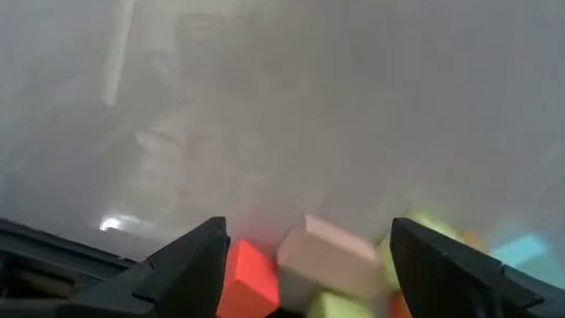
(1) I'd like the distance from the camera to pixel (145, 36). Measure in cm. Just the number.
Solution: 14.8
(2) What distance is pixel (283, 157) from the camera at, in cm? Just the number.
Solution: 17.7
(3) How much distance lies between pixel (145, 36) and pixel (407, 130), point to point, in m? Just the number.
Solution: 0.127
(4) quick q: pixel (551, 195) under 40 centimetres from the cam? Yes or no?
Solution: Yes
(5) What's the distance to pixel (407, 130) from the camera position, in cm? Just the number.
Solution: 17.2
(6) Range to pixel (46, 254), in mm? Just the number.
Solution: 183
